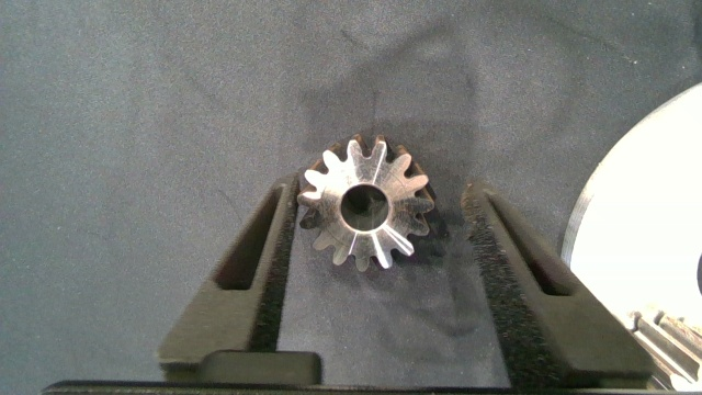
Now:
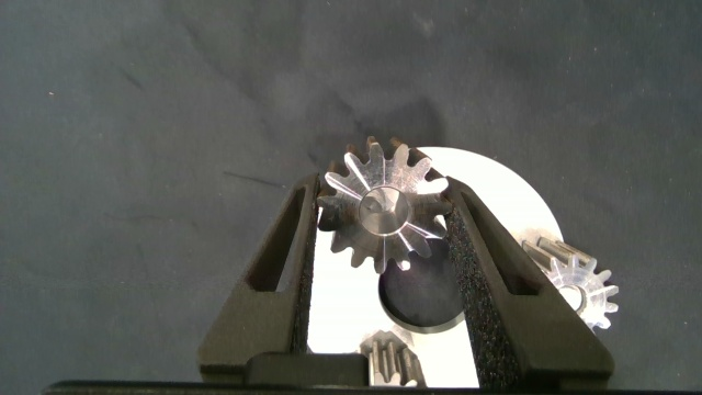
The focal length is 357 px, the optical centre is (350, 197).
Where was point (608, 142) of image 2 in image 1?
out of view
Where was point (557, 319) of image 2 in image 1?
on the gripper
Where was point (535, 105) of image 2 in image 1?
out of view
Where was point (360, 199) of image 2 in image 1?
moved
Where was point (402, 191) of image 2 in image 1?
moved
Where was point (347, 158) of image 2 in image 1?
moved
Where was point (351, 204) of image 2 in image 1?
moved
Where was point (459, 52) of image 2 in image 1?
out of view
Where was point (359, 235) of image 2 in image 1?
moved
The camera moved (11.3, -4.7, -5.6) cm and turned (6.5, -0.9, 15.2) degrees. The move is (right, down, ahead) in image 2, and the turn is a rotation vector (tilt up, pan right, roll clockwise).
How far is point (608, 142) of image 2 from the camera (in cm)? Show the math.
In image 1: out of view, so can't triangulate
Depth by eye ~ 17.2 cm
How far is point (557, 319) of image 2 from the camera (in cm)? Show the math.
In image 1: it moves with the camera, so can't triangulate
Depth by eye ~ 7.1 cm
